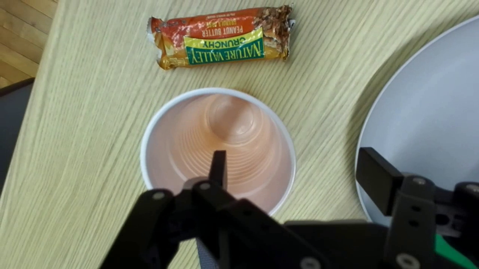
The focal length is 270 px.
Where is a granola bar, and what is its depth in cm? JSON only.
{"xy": [224, 37], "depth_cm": 23.2}
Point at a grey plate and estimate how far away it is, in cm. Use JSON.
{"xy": [423, 123], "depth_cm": 26.2}
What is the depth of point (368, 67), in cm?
25.4
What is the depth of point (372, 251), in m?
0.083
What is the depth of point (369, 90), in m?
0.260
